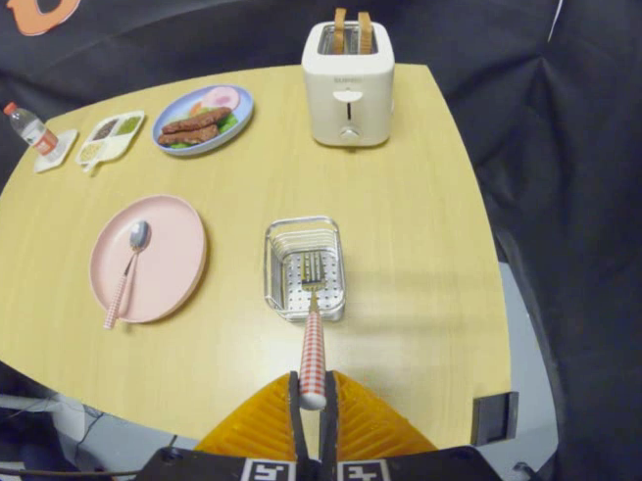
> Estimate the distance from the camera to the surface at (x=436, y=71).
about 0.726 meters
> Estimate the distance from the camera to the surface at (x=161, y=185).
about 0.489 meters
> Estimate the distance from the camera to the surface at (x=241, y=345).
about 0.348 meters
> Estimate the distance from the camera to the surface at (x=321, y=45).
about 0.397 meters
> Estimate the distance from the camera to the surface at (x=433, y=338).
about 0.329 meters
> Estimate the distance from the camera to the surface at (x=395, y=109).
about 0.541 meters
